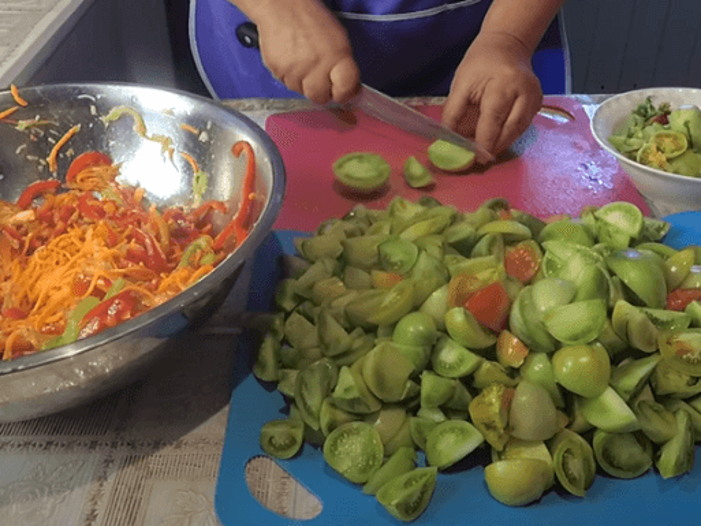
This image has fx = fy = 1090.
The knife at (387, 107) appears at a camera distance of 103.0cm.
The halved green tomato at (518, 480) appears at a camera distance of 72.6cm.
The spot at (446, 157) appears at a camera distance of 104.7cm.
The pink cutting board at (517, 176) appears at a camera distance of 105.7cm.
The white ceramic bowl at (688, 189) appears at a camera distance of 98.3cm.
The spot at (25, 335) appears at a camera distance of 75.0cm.
